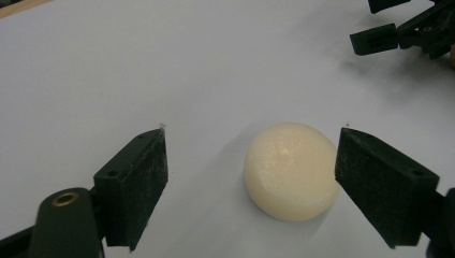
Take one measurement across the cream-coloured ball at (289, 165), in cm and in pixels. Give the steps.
Real span ≈ 6.6 cm
Edge pixels: (285, 122), (296, 221)
Apparent span = sqrt((296 - 285)^2 + (221 - 122)^2) = 100 px
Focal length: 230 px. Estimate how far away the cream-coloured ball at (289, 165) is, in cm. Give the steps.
Distance from the camera = focal length * real span / apparent span = 230 * 6.6 / 100 = 15.2 cm
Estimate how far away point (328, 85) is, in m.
0.24
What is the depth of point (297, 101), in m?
0.22
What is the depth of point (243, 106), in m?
0.22
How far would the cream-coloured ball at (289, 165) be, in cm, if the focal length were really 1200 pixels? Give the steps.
Distance from the camera = focal length * real span / apparent span = 1200 * 6.6 / 100 = 79.2 cm
